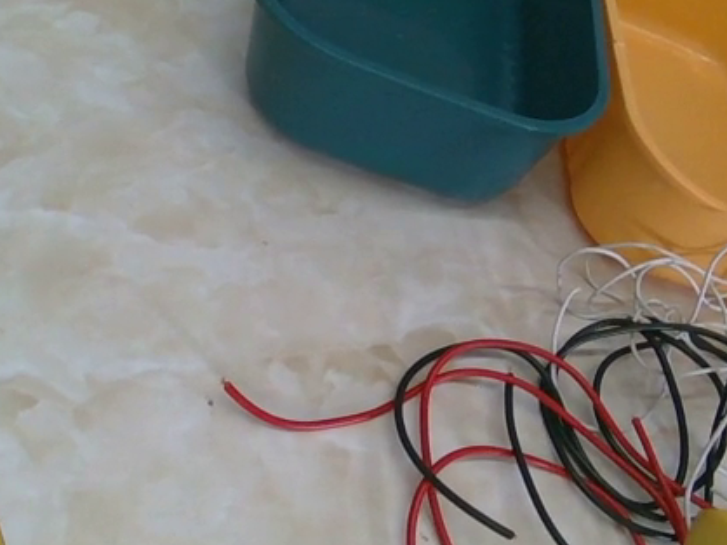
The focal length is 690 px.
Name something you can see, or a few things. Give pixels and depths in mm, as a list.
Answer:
- orange bin (715, 129): 438 mm
- teal bin (428, 96): 263 mm

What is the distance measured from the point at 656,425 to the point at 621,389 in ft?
0.068

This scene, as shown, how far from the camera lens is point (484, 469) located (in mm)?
258

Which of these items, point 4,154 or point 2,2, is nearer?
point 4,154

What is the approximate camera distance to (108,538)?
0.201 meters

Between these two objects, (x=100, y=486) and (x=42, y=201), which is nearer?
(x=100, y=486)

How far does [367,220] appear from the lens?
0.305 m

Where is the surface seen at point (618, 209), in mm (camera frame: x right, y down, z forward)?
(117, -29, 320)

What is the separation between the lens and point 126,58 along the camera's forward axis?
310 millimetres

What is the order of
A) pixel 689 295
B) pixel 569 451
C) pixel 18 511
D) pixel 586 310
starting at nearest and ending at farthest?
pixel 18 511 → pixel 569 451 → pixel 586 310 → pixel 689 295

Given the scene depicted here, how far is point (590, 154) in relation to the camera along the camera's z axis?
33.4 centimetres

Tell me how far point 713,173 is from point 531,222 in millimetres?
147

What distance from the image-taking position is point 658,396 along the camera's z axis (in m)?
0.306

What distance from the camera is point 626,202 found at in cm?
31.4

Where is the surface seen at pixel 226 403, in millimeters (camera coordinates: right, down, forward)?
(-48, 46, 237)

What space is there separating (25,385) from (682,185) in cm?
26.1

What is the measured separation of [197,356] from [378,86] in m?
0.122

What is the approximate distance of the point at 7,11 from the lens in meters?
0.301
